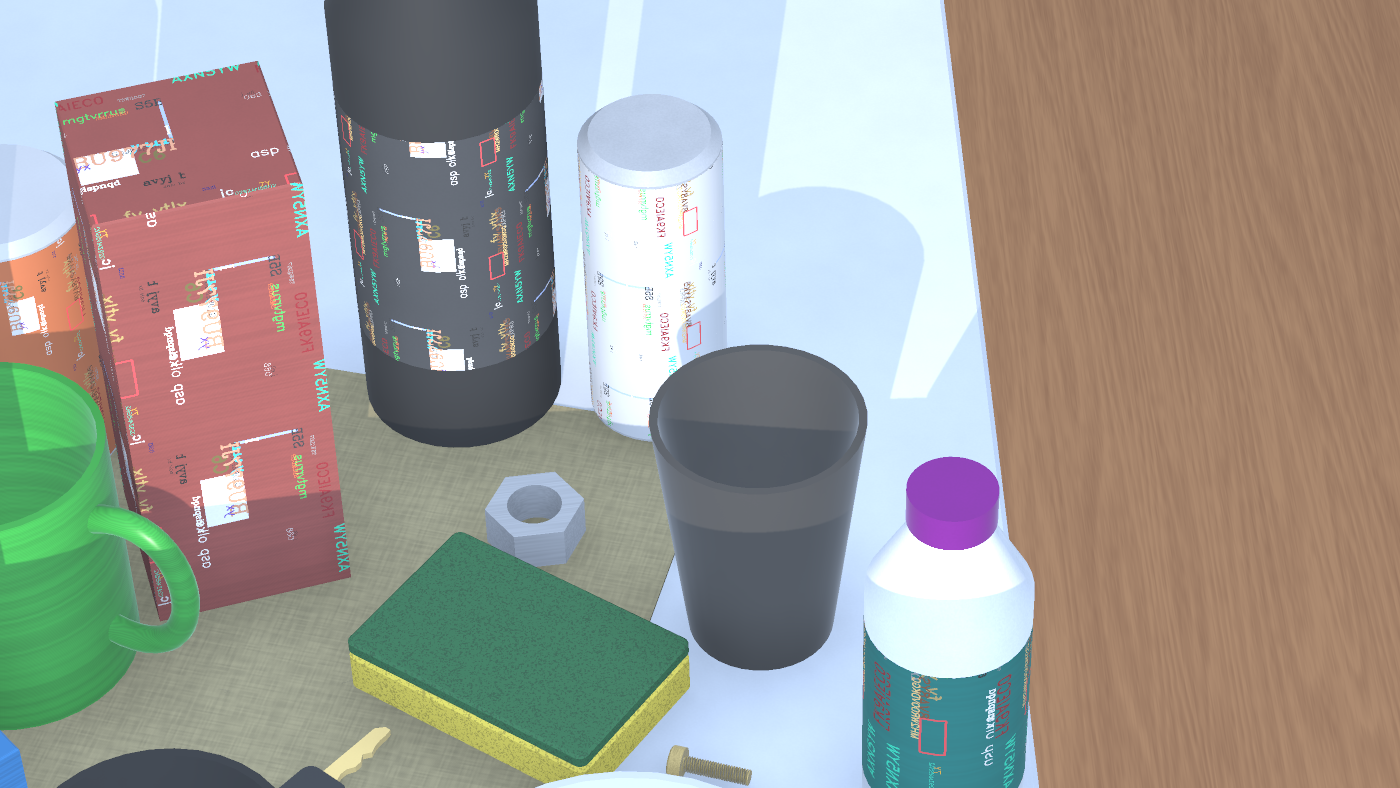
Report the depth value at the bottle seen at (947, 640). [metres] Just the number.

1.19

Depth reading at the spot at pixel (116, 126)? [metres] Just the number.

1.26

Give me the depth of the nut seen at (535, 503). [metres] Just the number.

1.38

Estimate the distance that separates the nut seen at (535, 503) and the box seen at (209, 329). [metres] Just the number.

0.17

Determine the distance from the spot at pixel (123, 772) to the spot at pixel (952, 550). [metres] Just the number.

0.28

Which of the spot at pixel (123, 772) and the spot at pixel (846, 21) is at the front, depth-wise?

spot at pixel (123, 772)

